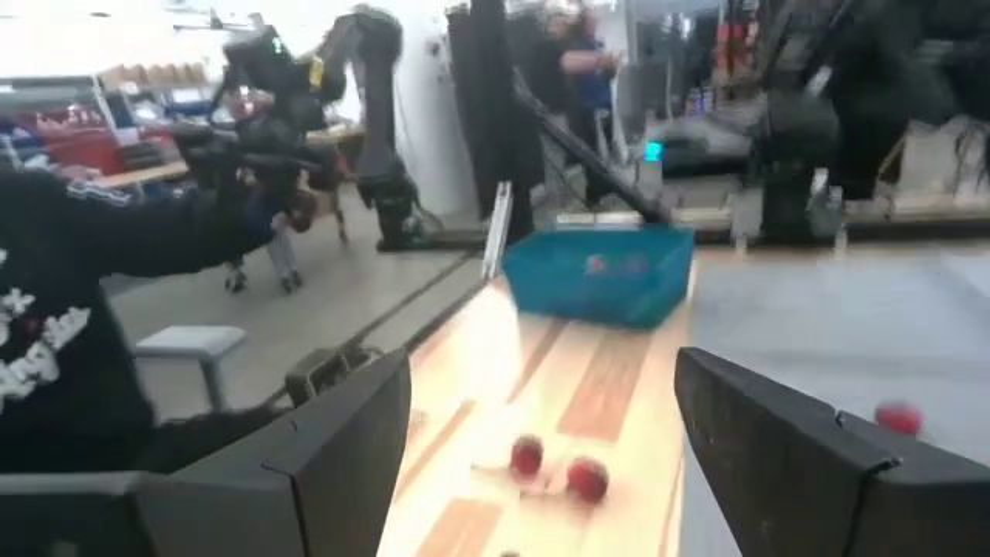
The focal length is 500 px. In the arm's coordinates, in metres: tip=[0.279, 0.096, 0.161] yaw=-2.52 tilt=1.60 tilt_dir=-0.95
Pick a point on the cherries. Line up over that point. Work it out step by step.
Cherries: at (588, 483)
Going straight down, the gripper lands: below the picture
Offset right in the picture ≈ 0.029 m
Offset up in the picture ≈ 0.145 m
Picture right, in the arm's axes = (cos(yaw), sin(yaw)) = (cos(-2.52), sin(-2.52)) = (-0.813, -0.582)
Picture up, in the arm's axes = (-sin(yaw), cos(yaw)) = (0.582, -0.813)
Move = offset right × picture right + offset up × picture up = 0.029 × (-0.813, -0.582) + 0.145 × (0.582, -0.813) = (0.061, -0.135) m
New position = tip + move = (0.279, 0.096) + (0.061, -0.135) = (0.340, -0.039) m
Distance to move = √(0.061² + (-0.135)²) = 0.148 m
Lined up already (within 0.02 m)? 0.148 ≥ 0.02, so no
